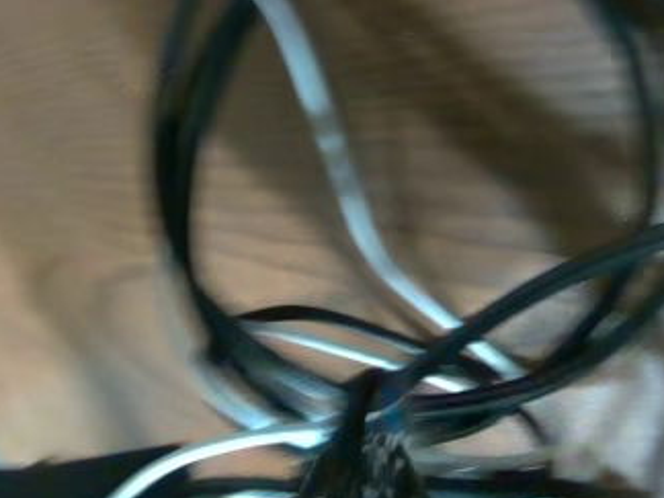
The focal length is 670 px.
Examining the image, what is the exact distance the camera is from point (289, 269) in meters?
0.227

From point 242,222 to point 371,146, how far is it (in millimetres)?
71

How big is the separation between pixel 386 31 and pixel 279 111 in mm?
49

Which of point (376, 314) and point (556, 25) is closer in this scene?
point (556, 25)

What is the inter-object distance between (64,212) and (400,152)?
226 millimetres

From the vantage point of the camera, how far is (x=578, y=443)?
16.9cm

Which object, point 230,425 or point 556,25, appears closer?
point 556,25

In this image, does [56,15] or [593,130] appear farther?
[56,15]

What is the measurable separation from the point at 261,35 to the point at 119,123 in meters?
0.099

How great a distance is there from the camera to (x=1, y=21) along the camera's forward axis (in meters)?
0.310

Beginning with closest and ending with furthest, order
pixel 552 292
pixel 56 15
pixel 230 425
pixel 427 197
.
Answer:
pixel 552 292, pixel 427 197, pixel 56 15, pixel 230 425

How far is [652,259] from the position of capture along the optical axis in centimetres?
13.8

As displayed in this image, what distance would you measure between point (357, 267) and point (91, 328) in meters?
0.229

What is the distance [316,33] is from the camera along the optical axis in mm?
180

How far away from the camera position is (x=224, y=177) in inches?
9.22

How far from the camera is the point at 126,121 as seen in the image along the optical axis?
26.7cm

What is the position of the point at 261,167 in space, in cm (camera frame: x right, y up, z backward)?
(-2.3, 2.6, -21.7)

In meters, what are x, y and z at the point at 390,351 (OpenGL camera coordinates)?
(0.018, -0.032, -0.206)

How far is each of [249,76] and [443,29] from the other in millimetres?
73

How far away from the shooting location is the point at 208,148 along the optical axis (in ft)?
0.768

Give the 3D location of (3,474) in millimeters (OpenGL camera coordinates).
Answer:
(-68, -46, -136)

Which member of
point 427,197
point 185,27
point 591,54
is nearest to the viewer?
point 591,54

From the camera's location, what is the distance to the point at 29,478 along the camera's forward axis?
0.450ft
